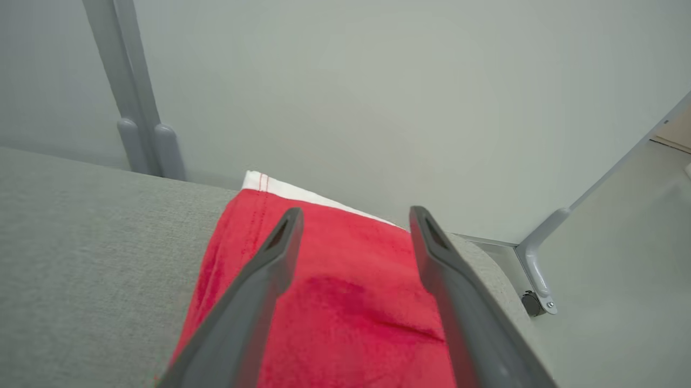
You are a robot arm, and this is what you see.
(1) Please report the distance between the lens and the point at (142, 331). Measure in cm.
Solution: Close to 16.9 centimeters.
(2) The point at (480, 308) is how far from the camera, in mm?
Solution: Roughly 64 millimeters from the viewpoint.
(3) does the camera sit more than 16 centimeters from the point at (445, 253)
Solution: no
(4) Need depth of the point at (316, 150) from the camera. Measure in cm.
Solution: Close to 56.5 centimeters.
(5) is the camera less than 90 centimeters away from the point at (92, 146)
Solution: yes
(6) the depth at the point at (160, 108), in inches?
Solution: Around 19.3 inches.
